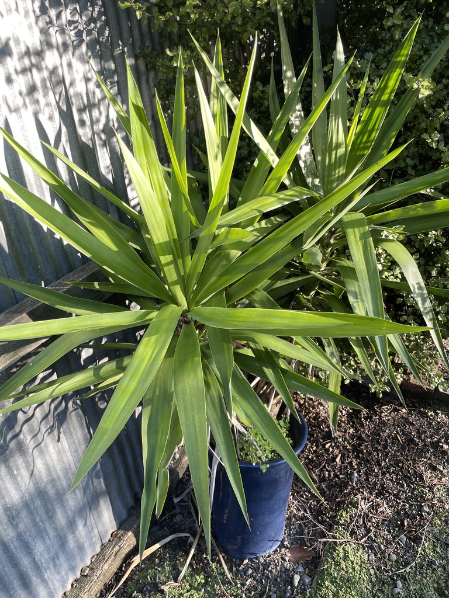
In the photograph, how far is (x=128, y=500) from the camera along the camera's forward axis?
85.3 inches

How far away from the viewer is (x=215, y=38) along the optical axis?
212cm

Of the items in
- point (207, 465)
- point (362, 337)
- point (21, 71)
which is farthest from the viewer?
point (362, 337)

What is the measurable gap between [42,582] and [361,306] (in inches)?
65.2

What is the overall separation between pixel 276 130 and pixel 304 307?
29.9 inches

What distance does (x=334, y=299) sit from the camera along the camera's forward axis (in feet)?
5.79

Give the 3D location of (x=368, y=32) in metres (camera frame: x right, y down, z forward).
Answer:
(0.82, -1.52, 2.43)

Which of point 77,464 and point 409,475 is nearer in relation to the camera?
point 77,464

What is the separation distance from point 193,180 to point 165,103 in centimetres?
49

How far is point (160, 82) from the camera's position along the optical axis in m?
1.95

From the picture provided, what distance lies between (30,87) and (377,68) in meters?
1.68

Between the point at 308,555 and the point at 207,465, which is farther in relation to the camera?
the point at 308,555

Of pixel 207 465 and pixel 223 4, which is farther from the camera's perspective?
pixel 223 4

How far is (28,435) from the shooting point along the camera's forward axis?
1.54 metres

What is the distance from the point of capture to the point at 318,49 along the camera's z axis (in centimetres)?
174

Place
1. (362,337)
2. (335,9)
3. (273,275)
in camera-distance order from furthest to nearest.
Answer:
(335,9) > (362,337) > (273,275)

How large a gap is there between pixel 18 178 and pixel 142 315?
0.64 meters

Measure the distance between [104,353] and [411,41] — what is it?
170 cm

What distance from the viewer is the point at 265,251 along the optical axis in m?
1.23

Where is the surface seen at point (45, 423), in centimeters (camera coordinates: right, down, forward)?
(-68, 47, 161)

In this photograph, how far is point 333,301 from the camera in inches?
69.2

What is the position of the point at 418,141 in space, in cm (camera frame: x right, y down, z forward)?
(99, -81, 218)

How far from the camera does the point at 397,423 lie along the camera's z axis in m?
2.62
